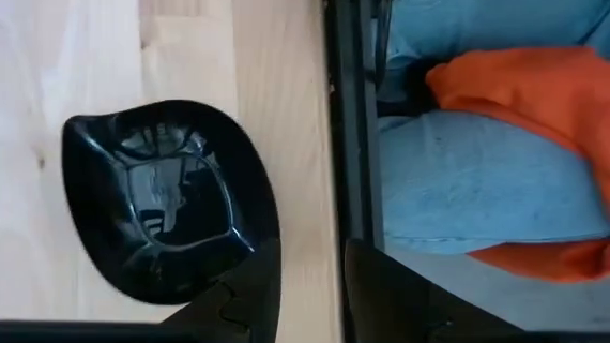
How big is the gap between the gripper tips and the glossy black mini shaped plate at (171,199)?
8.1 cm away.
